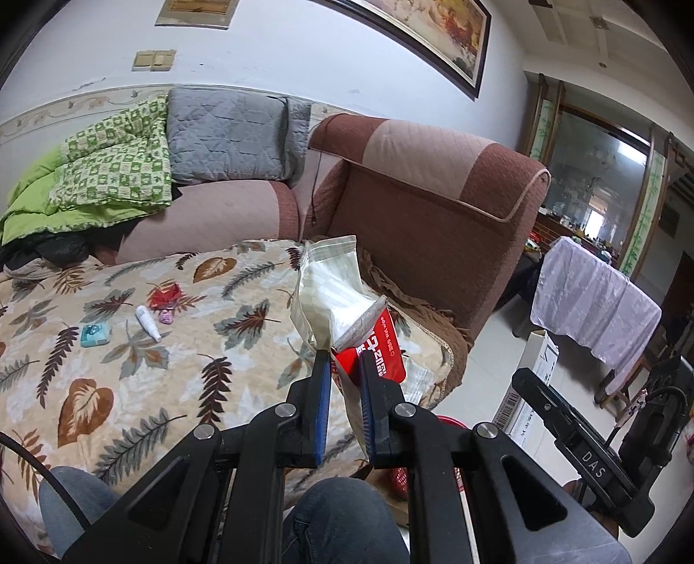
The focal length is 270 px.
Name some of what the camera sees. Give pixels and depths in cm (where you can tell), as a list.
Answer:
- clear zip bag (330, 295)
- teal packet (93, 336)
- red-and-white wrapper (384, 349): 14.7 cm
- leaf-print blanket (216, 330): 51.6 cm
- cardboard box (538, 353): 15.5 cm
- red scrap (164, 296): 51.8 cm

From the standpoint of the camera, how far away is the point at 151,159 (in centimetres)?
60.0

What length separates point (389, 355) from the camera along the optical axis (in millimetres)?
150

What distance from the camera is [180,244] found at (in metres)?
0.75

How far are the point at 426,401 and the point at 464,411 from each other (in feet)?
1.79

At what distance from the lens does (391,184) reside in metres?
0.86

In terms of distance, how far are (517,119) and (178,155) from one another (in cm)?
346.3

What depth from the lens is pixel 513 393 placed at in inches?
6.20

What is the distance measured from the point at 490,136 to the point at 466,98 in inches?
26.46

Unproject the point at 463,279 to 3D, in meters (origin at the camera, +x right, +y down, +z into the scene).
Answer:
(0.336, -0.027, 0.705)

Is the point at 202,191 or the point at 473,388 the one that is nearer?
the point at 202,191

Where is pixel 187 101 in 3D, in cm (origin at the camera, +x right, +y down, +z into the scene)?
(-54.7, -65.0, 63.1)

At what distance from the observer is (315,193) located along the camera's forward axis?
3.312ft

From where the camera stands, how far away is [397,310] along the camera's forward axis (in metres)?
0.72

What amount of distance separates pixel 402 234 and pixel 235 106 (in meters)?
0.78

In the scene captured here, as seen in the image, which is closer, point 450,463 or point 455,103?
point 450,463

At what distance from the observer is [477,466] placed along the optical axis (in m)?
0.05

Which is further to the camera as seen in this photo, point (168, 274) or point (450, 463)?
point (168, 274)
